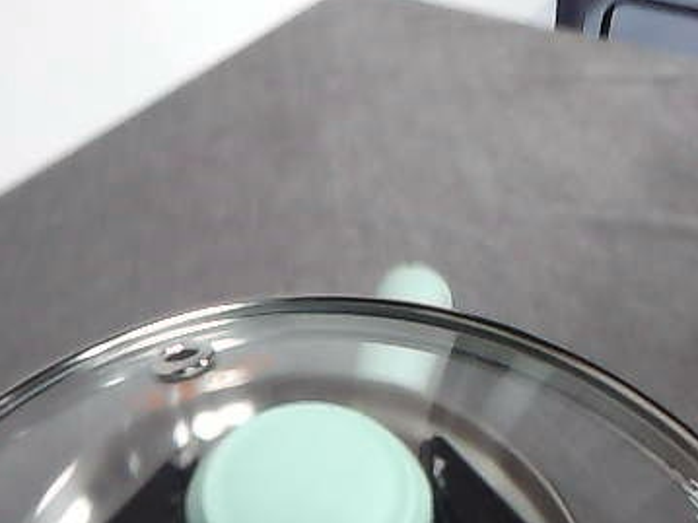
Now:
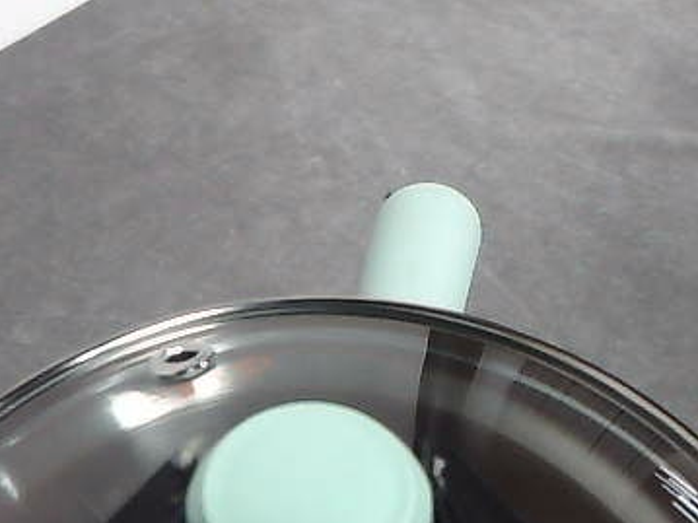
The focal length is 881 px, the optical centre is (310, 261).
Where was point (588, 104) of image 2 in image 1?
[588, 187]
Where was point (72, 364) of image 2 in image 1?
moved
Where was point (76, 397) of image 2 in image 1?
moved
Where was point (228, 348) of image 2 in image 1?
moved
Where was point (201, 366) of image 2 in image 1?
moved
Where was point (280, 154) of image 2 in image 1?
[323, 226]
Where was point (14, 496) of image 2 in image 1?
moved
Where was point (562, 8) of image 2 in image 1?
[576, 100]
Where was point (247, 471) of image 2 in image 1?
moved
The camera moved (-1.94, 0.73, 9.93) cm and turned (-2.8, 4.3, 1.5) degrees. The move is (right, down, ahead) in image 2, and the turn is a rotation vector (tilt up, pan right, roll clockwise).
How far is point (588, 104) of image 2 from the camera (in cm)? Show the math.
Match in image 1: (588, 187)
Lens distortion: small
With the camera's turn undone = (588, 187) rotated by (2.8, -4.3, -1.5) degrees = (516, 139)
Parallax in x = 516 - 588 = -72 px
Pixels from centre = 516 - 310 = 206 px
Depth = (focal length × move right - pixels from centre × move ahead) / parallax = (881 × (-1.94) - 206 × 9.93) / (-72) = (-1709.14 - 2045.58) / (-72) = -3754.72 / (-72) = 52.1 cm
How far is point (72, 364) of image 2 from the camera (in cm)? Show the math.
Match in image 1: it moved, so can't triangulate
Depth by eye ≈ 17.9 cm
